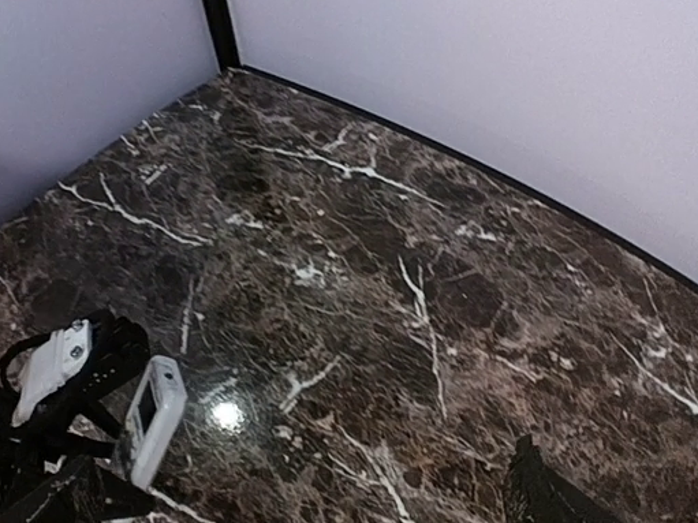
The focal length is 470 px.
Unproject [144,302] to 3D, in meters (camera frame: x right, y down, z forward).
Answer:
(-0.208, 0.043, 0.444)

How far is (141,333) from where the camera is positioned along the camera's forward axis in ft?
0.775

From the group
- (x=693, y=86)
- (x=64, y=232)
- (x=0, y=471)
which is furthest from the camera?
(x=64, y=232)

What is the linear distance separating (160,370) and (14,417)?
100 mm

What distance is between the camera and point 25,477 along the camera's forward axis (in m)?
0.183

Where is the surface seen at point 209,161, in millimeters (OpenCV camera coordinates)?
(-179, -129, 574)

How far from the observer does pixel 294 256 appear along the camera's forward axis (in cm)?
47.6

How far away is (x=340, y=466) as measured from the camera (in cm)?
34.6

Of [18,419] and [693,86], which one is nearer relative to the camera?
[18,419]

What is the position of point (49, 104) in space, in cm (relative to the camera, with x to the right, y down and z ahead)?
(-42.4, -22.6, 54.6)

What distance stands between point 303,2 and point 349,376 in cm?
49.9

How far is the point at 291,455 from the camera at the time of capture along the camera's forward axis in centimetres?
35.2

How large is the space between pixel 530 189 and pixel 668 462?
0.337 meters

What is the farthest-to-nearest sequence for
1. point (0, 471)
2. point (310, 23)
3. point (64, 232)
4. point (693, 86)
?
point (310, 23) → point (64, 232) → point (693, 86) → point (0, 471)

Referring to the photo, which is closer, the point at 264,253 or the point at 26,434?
the point at 26,434

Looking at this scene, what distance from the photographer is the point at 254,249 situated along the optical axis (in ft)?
1.582

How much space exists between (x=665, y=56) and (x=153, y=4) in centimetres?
68.5

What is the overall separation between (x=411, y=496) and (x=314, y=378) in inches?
5.10

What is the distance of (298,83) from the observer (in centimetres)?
70.9

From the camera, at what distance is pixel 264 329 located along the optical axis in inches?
16.65

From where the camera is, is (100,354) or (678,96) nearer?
(100,354)

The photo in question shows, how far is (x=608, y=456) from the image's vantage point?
1.098 ft

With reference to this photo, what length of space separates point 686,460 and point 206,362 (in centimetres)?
45.0
